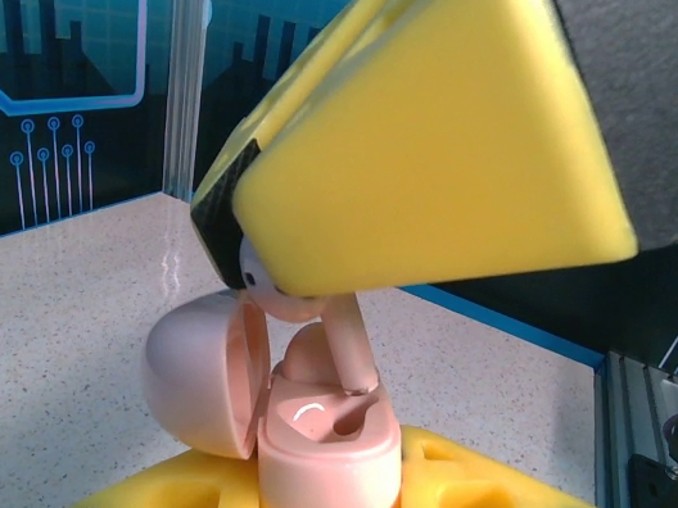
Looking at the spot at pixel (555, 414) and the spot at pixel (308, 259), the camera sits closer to the spot at pixel (308, 259).
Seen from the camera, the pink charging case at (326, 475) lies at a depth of 6.0 centimeters.
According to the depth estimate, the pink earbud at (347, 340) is 7.6 centimeters from the camera.
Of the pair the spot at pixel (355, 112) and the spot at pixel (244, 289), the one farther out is the spot at pixel (244, 289).
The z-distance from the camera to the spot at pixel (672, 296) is 62.1 centimeters.
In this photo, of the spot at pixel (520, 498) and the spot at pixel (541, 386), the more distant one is the spot at pixel (541, 386).
